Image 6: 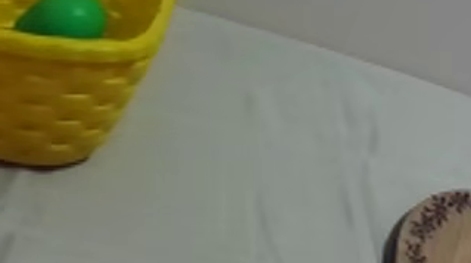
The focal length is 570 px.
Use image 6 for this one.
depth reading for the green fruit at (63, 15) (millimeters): 394
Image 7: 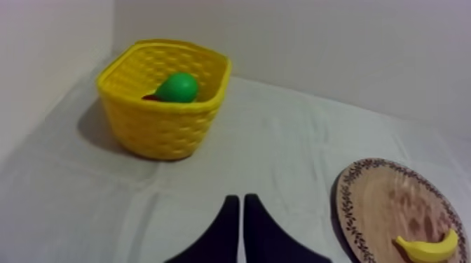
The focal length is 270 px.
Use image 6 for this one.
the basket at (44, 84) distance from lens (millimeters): 315
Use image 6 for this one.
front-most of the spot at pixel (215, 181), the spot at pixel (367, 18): spot at pixel (215, 181)
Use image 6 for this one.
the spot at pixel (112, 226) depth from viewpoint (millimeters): 357
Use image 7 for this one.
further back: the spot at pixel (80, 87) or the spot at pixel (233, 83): spot at pixel (233, 83)
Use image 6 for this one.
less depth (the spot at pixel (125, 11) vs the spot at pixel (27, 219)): spot at pixel (27, 219)
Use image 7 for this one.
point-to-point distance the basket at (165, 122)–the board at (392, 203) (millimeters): 383
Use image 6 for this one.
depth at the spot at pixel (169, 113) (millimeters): 478
